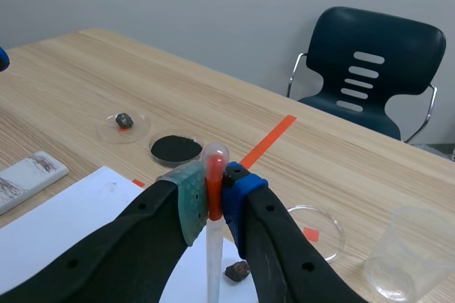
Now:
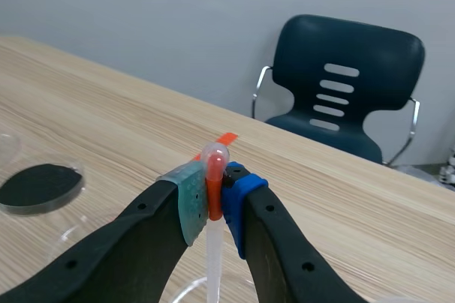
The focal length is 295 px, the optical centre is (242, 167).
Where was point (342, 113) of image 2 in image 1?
[366, 96]
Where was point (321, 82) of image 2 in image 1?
[350, 68]
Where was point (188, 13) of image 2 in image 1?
[235, 4]
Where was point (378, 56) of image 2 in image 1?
[403, 46]
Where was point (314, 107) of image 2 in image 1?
[342, 90]
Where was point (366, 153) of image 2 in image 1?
[388, 132]
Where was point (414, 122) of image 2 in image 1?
[431, 106]
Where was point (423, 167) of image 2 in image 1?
[437, 146]
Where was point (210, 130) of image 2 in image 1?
[276, 113]
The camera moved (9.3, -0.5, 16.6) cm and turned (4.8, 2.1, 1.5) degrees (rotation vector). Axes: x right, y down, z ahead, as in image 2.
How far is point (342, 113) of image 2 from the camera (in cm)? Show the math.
In image 1: (366, 96)
Lens distortion: small
Corrected for the turn = (366, 96) rotated by (-4.8, -2.1, -1.5) degrees = (350, 120)
Parallax in x = 350 - 342 = 8 px, too small to triangulate
Depth ~ 105.7 cm
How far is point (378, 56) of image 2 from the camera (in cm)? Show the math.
In image 1: (403, 46)
Lens distortion: small
Corrected for the turn = (403, 46) rotated by (-4.8, -2.1, -1.5) degrees = (382, 72)
Parallax in y = 72 - 56 = 16 px
Pixels from centre = 72 - 167 = -95 px
Depth = (focal length * move down - pixels from centre * move ahead) / parallax = (295 * (-0.5) - (-95) * 16.6) / 16 = (-147.5 - (-1577)) / 16 = 1429.5 / 16 = 89.3 cm
